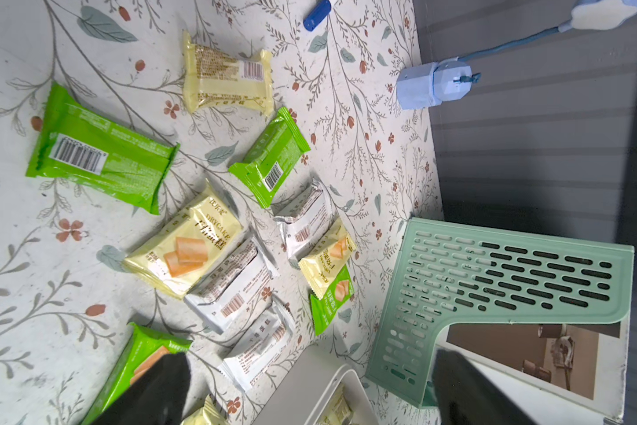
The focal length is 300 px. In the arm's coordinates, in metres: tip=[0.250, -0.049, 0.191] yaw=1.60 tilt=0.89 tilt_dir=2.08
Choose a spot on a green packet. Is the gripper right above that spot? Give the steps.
Green packet: at (92, 152)
Where the gripper would land: (129, 259)
Gap right in the picture ≈ -0.018 m
Gap up in the picture ≈ 0.069 m
Picture right, in the arm's axes = (cos(yaw), sin(yaw)) = (cos(1.60), sin(1.60)) = (-0.029, 1.000)
Picture up, in the arm's axes = (-sin(yaw), cos(yaw)) = (-1.000, -0.029)
Move = gap right × picture right + gap up × picture up = -0.018 × (-0.029, 1.000) + 0.069 × (-1.000, -0.029) = (-0.068, -0.020) m
Target = tip + move = (0.250, -0.049) + (-0.068, -0.020) = (0.182, -0.069) m
Length of the move = √((-0.068)² + (-0.020)²) = 0.071 m
Lined up (within 0.02 m)? 0.071 ≥ 0.02, so no
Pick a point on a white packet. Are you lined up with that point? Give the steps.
White packet: at (268, 336)
Where the gripper would land: (129, 259)
Gap right in the picture ≈ 0.115 m
Gap up in the picture ≈ -0.097 m
Picture right, in the arm's axes = (cos(yaw), sin(yaw)) = (cos(1.60), sin(1.60)) = (-0.029, 1.000)
Picture up, in the arm's axes = (-sin(yaw), cos(yaw)) = (-1.000, -0.029)
Move = gap right × picture right + gap up × picture up = 0.115 × (-0.029, 1.000) + (-0.097) × (-1.000, -0.029) = (0.094, 0.118) m
Target = tip + move = (0.250, -0.049) + (0.094, 0.118) = (0.344, 0.069) m
Length of the move = √(0.094² + 0.118²) = 0.151 m
Lined up (within 0.02 m)? 0.151 ≥ 0.02, so no
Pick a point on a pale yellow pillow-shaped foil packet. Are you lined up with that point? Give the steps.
Pale yellow pillow-shaped foil packet: at (182, 251)
Where the gripper would land: (129, 259)
Gap right in the picture ≈ 0.034 m
Gap up in the picture ≈ 0.000 m
Picture right, in the arm's axes = (cos(yaw), sin(yaw)) = (cos(1.60), sin(1.60)) = (-0.029, 1.000)
Picture up, in the arm's axes = (-sin(yaw), cos(yaw)) = (-1.000, -0.029)
Move = gap right × picture right + gap up × picture up = 0.034 × (-0.029, 1.000) + 0.000 × (-1.000, -0.029) = (-0.001, 0.034) m
Target = tip + move = (0.250, -0.049) + (-0.001, 0.034) = (0.249, -0.015) m
Length of the move = √((-0.001)² + 0.034²) = 0.034 m
Lined up (within 0.02 m)? 0.034 ≥ 0.02, so no
